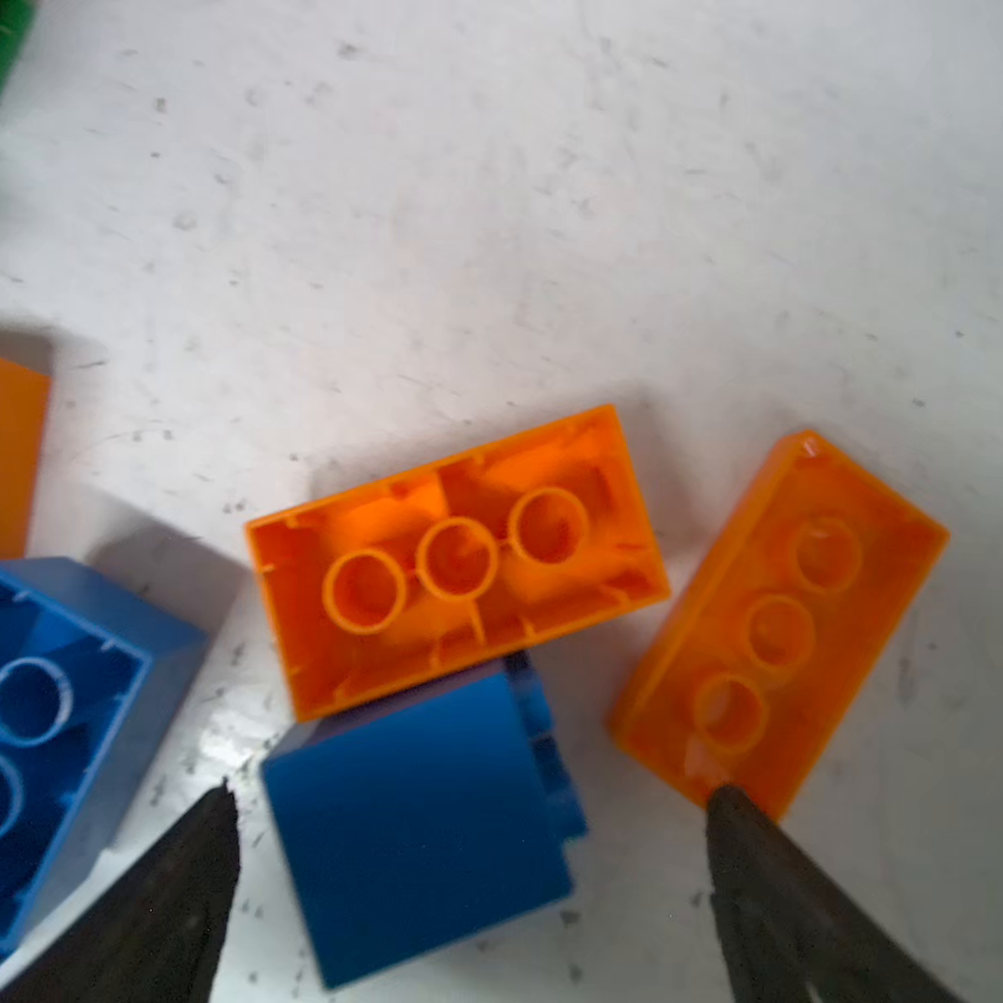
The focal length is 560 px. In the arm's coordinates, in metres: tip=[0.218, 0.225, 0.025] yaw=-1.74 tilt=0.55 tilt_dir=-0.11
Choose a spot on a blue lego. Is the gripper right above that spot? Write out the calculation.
Blue lego: at (421, 826)
Going straight down, the gripper lands at: (468, 814)
Offset right in the picture: about -0.007 m
Offset up in the picture: about 0.003 m
Picture right, in the arm's axes = (cos(yaw), sin(yaw)) = (cos(-1.74), sin(-1.74)) = (-0.168, -0.986)
Picture up, in the arm's axes = (-sin(yaw), cos(yaw)) = (0.986, -0.168)
Move = offset right * picture right + offset up * picture up = -0.007 * (-0.168, -0.986) + 0.003 * (0.986, -0.168) = (0.004, 0.006) m
Target = tip + move = (0.218, 0.225) + (0.004, 0.006) = (0.222, 0.231) m
Length of the move = sqrt(0.004^2 + 0.006^2) = 0.007 m
Lined up (within 0.02 m)? 0.007 < 0.02, so yes
